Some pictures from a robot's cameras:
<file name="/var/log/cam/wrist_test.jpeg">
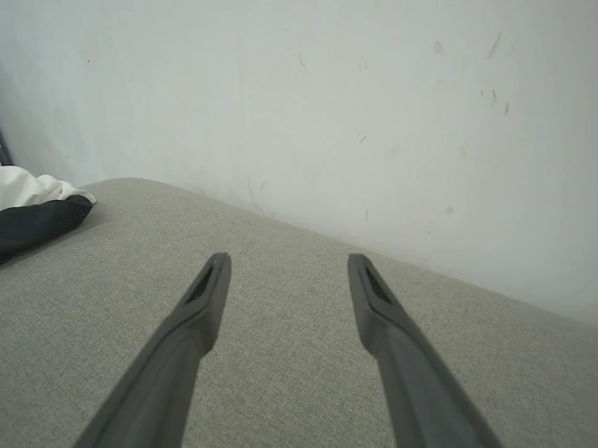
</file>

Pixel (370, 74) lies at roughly 44.5 cm from the camera.
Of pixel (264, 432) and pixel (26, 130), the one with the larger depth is pixel (26, 130).
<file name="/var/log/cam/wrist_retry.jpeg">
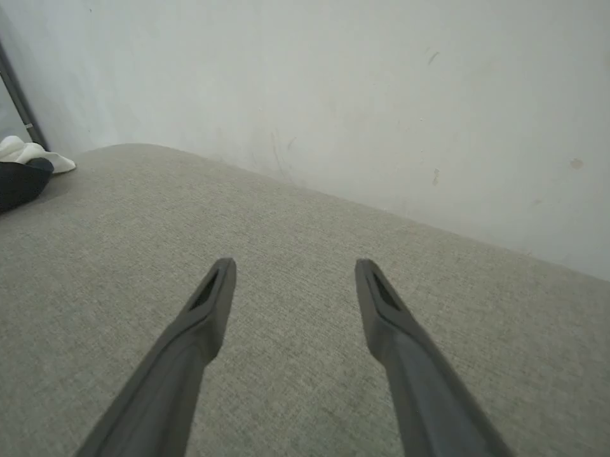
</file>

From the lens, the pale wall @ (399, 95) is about 36.1 cm away.
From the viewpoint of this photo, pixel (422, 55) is 32.5 cm away.
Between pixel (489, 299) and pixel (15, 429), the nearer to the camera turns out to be pixel (15, 429).
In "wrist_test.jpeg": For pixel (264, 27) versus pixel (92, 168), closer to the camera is pixel (264, 27).
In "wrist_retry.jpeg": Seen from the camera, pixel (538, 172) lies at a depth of 31.5 cm.
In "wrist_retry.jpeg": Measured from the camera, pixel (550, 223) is 33.1 cm away.
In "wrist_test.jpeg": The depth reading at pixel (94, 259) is 36.0 cm.
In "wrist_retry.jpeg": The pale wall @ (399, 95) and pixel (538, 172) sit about 16.5 cm from each other.
